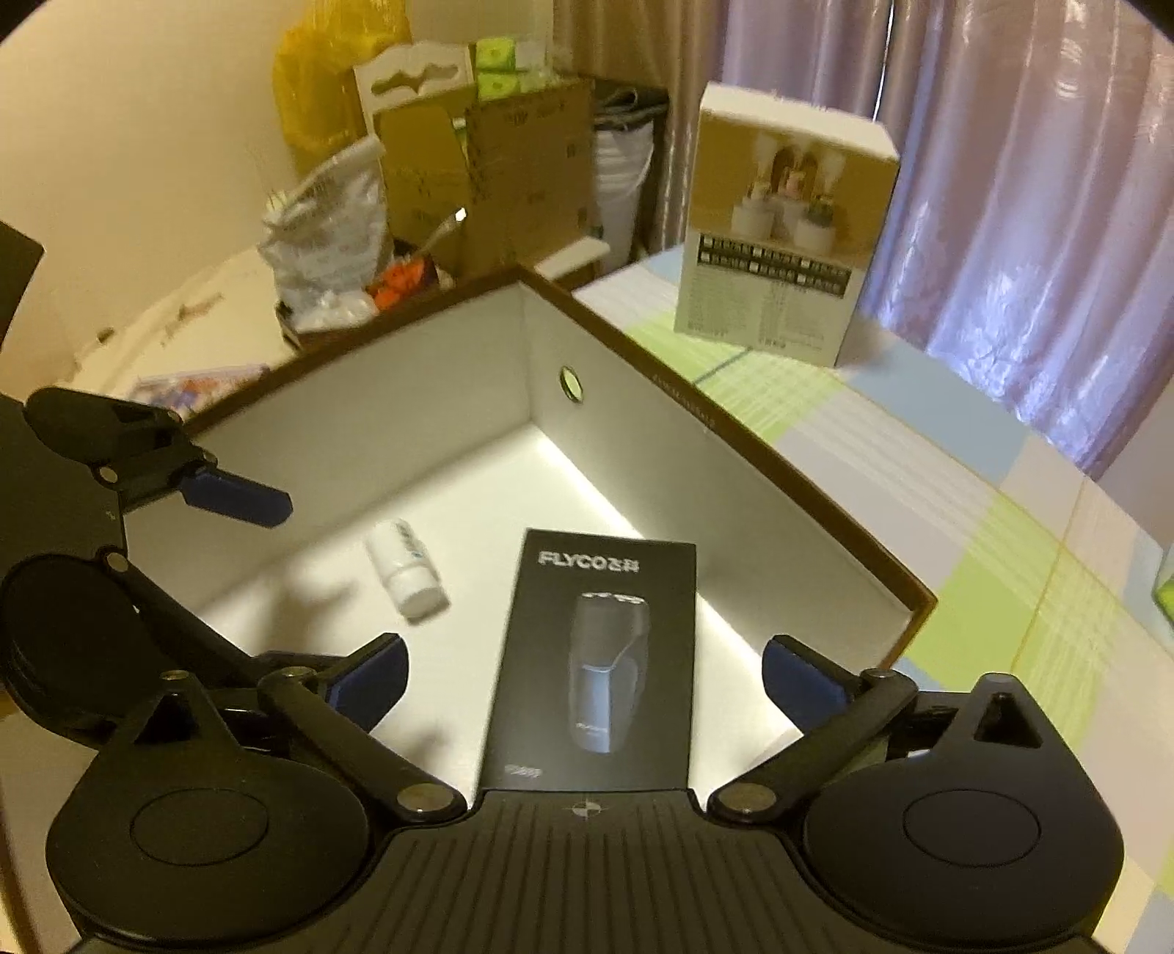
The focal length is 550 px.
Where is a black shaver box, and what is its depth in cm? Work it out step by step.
Location: (593, 704)
Edge pixels: (501, 659), (692, 673)
Size in pixels = sqrt((692 - 501)**2 + (673 - 659)**2) = 192 px
Actual size ~ 7.2 cm
Distance = focal length * actual size / size in pixels = 550 * 7.2 / 192 = 20.6 cm
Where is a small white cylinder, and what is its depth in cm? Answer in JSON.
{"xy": [401, 561], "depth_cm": 24.9}
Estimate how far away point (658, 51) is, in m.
0.702
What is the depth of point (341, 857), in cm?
4.3
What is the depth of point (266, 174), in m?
1.010
